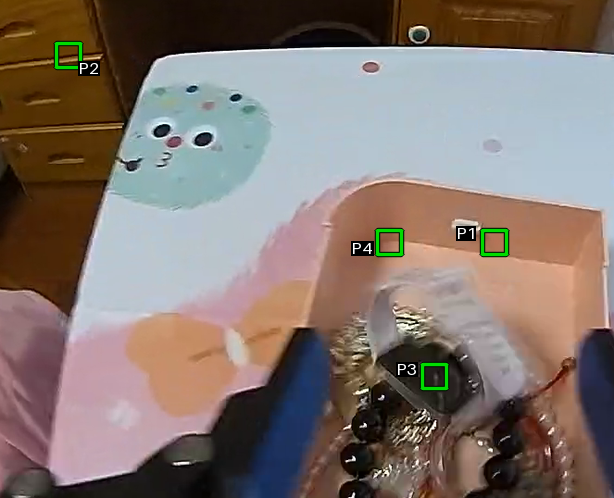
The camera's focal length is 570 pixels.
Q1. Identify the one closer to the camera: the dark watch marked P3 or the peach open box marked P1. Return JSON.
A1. {"answer": "dark watch"}

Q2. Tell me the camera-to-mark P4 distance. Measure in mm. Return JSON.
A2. {"answer_mm": 304}

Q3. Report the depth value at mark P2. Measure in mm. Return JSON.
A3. {"answer_mm": 914}

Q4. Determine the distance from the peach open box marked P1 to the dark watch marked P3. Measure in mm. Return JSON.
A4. {"answer_mm": 91}

